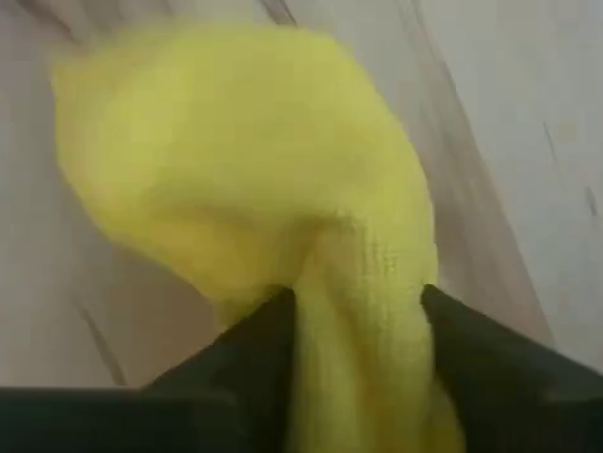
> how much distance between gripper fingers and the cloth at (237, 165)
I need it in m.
0.048 m
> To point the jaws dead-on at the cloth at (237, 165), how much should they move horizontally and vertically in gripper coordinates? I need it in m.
0.032 m to the left and 0.033 m up
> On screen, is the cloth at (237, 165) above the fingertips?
yes
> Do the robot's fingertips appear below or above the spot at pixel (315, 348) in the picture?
above
